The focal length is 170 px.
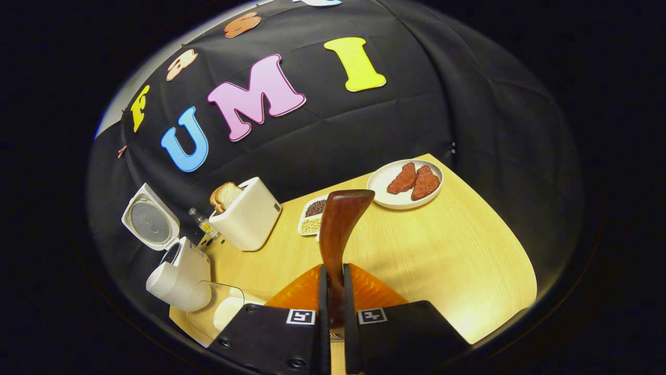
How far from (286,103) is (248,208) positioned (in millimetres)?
432

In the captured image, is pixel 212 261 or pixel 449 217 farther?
pixel 212 261

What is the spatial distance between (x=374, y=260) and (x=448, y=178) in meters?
0.289

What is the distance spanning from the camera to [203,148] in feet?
1.891

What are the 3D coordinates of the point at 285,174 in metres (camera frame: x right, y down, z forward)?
(-0.200, -0.078, 0.670)

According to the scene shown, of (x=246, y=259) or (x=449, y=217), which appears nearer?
(x=449, y=217)

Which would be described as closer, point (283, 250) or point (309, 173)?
point (283, 250)

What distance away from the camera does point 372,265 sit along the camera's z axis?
0.853ft

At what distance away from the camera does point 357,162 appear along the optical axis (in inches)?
25.83

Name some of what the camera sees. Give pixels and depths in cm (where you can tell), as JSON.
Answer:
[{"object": "wooden table", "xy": [458, 260], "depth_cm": 18.6}, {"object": "small bottle", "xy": [200, 223], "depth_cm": 56.4}, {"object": "cooker", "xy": [177, 273]}, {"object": "brown wooden spoon", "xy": [337, 229], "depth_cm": 10.2}, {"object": "white toaster", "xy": [244, 221], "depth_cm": 41.2}]

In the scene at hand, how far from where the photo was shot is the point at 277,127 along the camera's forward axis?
565 mm

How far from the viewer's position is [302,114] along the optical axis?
54.4cm

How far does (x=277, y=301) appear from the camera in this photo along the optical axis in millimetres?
74

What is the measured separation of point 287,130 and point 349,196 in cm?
57.1

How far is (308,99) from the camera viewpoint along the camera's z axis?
20.22 inches

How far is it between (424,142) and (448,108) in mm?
239

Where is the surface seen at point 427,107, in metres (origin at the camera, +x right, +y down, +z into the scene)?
(0.395, -0.397, 0.531)

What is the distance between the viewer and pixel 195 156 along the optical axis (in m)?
0.588
